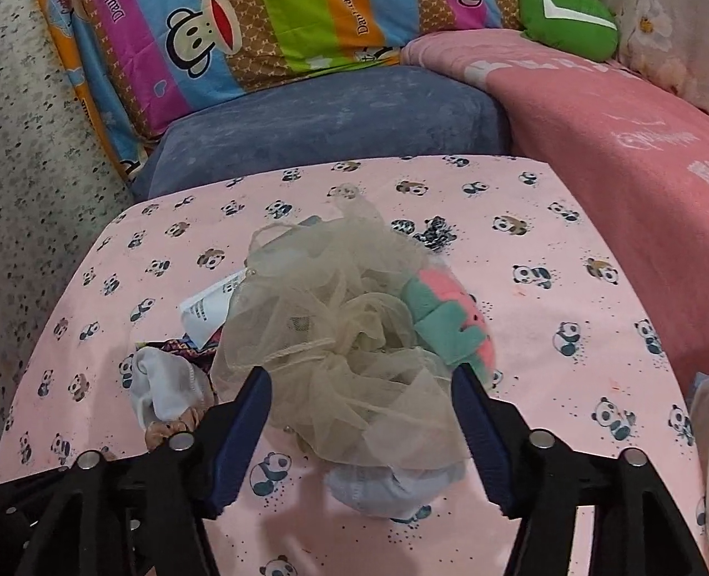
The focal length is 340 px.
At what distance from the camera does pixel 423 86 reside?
665 millimetres

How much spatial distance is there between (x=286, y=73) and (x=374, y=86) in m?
0.25

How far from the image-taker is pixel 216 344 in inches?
8.89

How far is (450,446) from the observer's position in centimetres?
14.0

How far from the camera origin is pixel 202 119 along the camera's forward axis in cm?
68.8

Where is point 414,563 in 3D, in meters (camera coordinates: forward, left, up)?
(0.143, -0.032, -0.152)

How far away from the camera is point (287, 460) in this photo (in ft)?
0.64

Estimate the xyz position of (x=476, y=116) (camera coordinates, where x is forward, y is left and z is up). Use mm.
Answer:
(599, -242, 344)

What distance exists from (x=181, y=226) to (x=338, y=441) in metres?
0.37

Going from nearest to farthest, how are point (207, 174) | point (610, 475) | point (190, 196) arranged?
1. point (610, 475)
2. point (190, 196)
3. point (207, 174)

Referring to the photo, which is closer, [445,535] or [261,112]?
[445,535]

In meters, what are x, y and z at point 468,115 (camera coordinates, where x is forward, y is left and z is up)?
(0.595, -0.224, 0.342)

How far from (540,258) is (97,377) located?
430 millimetres

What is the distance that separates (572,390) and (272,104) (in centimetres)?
78.3

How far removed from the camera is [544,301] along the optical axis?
0.25 m

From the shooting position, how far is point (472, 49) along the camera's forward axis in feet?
2.23

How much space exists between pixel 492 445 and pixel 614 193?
48.1 centimetres

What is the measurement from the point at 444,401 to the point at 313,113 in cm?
62.7

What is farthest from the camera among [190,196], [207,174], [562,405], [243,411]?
[207,174]

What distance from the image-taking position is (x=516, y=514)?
0.198 feet

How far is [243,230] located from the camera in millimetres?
359

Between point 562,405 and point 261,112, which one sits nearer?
point 562,405

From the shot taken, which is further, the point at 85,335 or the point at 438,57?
the point at 438,57
